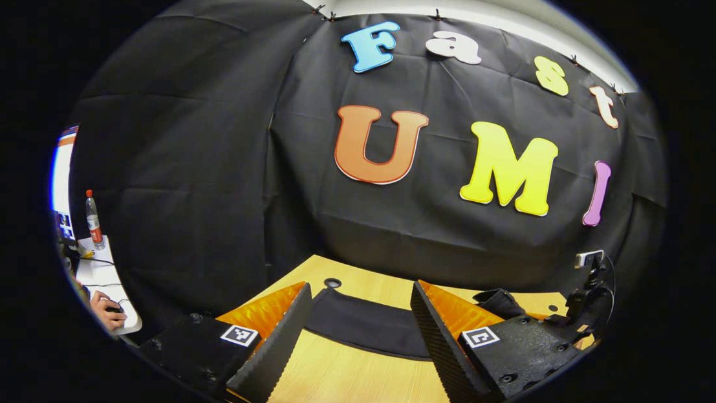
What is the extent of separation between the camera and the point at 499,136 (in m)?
0.488

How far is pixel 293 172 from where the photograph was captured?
0.676 metres

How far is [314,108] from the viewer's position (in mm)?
658

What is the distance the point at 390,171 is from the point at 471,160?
253 mm

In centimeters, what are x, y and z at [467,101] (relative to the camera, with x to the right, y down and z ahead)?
(34.1, -35.8, 51.2)

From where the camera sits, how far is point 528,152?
18.03 inches

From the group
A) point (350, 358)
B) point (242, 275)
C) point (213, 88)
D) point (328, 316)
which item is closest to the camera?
point (350, 358)

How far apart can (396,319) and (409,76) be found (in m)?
0.805

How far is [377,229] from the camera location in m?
0.621

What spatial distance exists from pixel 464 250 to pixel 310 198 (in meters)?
0.527

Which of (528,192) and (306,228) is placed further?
(306,228)

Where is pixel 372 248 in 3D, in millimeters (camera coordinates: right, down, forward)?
(44, 167, 635)

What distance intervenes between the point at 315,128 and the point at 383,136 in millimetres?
238

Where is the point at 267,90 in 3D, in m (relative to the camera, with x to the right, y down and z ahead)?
(-0.334, -0.457, 0.598)

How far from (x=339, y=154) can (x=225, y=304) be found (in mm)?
770

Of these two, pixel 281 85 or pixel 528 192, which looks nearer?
pixel 528 192

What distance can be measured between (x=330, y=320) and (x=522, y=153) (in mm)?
722

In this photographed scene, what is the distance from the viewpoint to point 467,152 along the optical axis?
0.537 m

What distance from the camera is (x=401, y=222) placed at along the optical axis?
23.71 inches

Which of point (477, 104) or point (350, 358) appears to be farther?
point (477, 104)

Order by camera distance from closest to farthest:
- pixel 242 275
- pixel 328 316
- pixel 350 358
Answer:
pixel 350 358 < pixel 328 316 < pixel 242 275

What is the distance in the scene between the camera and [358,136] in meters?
0.643

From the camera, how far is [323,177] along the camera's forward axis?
674 millimetres
